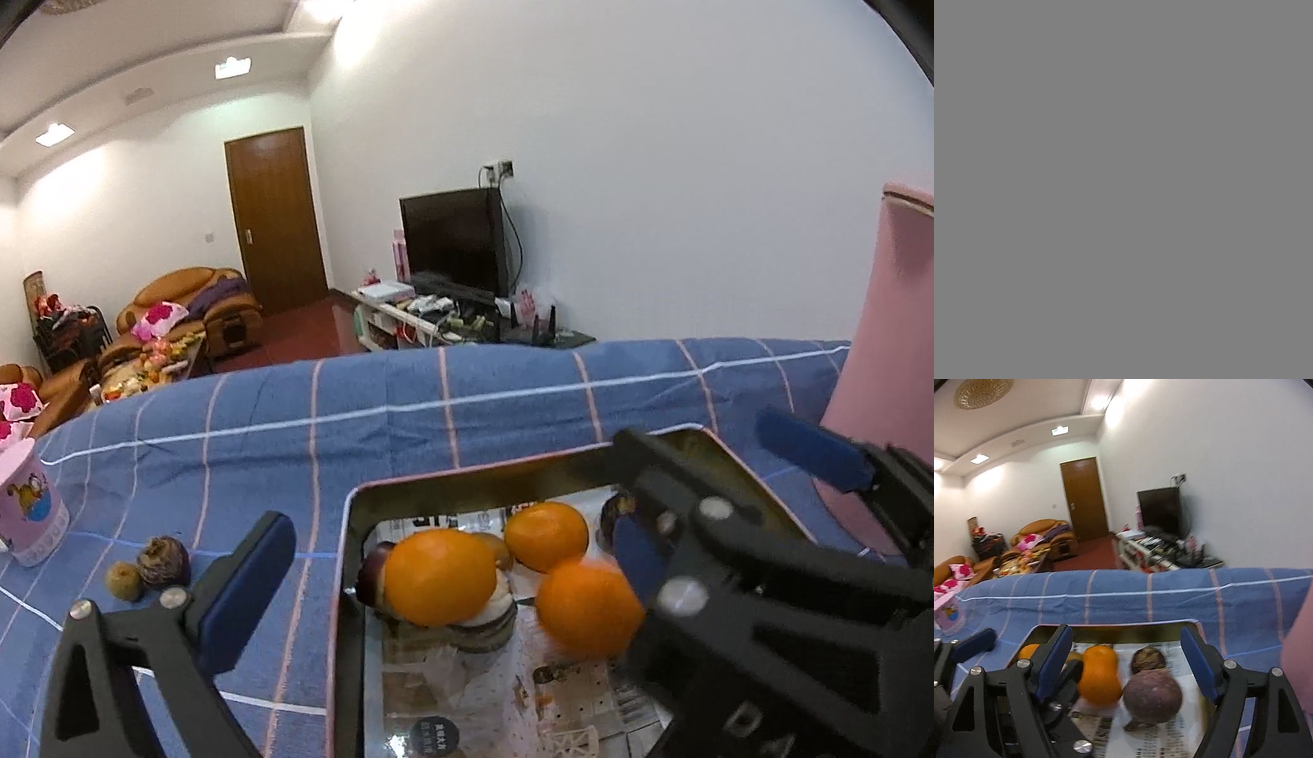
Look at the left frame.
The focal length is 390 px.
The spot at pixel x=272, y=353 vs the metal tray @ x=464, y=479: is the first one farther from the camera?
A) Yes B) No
A
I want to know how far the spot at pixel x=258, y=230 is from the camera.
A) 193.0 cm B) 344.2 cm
B
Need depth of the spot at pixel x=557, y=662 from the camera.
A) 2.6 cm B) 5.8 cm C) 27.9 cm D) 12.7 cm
D
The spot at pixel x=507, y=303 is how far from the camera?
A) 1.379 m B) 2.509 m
A
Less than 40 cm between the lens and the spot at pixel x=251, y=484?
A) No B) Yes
B
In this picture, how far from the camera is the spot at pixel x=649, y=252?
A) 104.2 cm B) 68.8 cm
A
